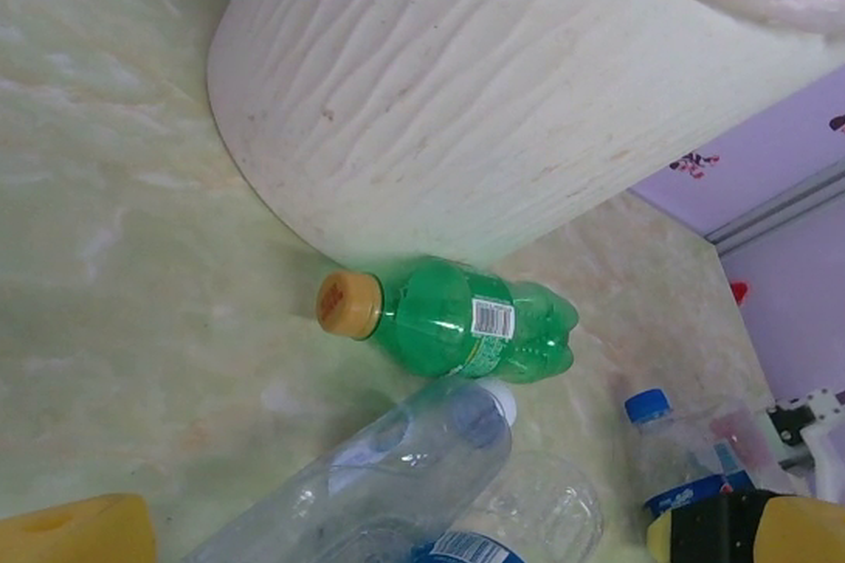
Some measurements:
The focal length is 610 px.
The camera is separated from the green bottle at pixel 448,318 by 12 inches.
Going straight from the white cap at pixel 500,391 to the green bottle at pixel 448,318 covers 2 inches.
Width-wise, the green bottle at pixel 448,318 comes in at 2 inches.
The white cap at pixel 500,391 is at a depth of 12 inches.
